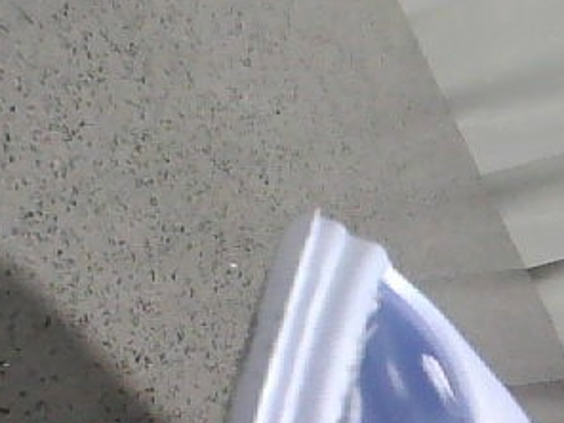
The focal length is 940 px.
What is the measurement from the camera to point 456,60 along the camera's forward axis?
27.43 inches

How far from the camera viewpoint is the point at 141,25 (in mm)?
340

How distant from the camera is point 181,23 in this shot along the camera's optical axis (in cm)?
36.8

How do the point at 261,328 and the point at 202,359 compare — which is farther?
the point at 202,359

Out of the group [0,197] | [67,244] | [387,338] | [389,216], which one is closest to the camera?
[387,338]

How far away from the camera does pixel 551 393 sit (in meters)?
0.828

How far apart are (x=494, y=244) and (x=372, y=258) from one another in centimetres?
64.2

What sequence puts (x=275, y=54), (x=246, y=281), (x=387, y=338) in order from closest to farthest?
(x=387, y=338)
(x=246, y=281)
(x=275, y=54)

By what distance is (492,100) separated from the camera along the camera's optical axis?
705 millimetres

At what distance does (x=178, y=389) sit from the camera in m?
0.315

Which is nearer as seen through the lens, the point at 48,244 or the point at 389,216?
the point at 48,244

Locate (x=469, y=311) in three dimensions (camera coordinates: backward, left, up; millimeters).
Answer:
(-649, -129, -69)

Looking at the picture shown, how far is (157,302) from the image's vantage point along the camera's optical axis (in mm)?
314

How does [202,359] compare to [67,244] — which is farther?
[202,359]

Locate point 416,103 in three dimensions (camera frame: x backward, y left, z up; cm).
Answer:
(-63.2, -8.9, 7.1)

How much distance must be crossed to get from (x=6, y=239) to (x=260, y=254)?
0.148 m

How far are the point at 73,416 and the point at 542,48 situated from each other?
514 mm

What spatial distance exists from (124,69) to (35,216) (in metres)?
0.077

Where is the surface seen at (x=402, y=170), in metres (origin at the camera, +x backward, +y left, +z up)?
(-0.580, -0.074, 0.025)

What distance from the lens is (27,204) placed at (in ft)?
0.872

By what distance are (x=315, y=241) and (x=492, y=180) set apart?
26.16 inches

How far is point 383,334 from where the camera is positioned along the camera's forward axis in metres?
0.158

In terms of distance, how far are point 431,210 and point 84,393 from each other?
1.255 ft
